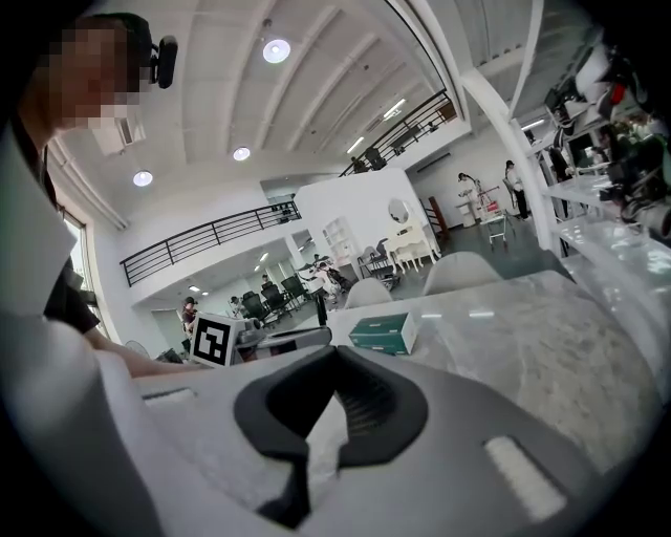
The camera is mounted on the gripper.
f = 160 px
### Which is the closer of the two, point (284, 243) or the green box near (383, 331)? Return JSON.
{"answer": "green box near (383, 331)"}

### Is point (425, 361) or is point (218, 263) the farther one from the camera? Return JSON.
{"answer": "point (218, 263)"}

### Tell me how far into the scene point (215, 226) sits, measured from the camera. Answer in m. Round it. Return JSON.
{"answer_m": 4.3}

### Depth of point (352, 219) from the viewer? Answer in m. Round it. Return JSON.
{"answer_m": 4.3}

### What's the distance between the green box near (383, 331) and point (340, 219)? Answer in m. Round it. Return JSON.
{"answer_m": 4.5}

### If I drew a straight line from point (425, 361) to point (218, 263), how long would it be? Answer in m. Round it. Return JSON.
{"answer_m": 5.5}

